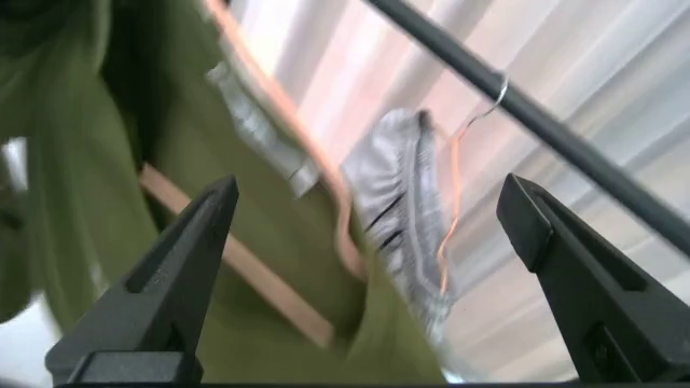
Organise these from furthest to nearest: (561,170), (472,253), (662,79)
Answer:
(472,253), (561,170), (662,79)

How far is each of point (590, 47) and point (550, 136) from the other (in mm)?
587

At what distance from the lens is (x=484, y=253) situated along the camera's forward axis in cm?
109.5

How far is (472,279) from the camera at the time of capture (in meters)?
1.18

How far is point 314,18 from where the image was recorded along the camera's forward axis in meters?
1.13

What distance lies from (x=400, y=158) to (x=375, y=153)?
7.1cm

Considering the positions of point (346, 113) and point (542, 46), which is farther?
point (346, 113)

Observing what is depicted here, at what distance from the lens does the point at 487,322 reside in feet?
4.15

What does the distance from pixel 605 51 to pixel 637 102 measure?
130 millimetres

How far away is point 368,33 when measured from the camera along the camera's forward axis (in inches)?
42.22

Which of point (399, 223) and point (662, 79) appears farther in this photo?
point (662, 79)

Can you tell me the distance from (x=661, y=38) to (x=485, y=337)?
106.5 cm

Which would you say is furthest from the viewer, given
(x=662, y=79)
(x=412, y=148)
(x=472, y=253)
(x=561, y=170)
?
(x=472, y=253)

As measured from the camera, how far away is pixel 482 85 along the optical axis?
1.122ft

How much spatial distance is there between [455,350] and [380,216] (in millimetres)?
1218

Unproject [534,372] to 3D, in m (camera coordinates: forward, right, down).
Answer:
(1.227, 0.679, 0.639)

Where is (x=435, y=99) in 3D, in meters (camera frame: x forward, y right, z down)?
(1.030, 0.269, -0.280)

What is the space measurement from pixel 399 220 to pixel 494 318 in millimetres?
1059

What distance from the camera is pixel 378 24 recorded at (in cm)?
103.0

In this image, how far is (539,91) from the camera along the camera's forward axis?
0.83m

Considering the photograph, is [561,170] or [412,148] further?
[561,170]

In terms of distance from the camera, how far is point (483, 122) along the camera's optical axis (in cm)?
97.0

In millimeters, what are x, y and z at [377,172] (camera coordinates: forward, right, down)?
(513, 49, -31)
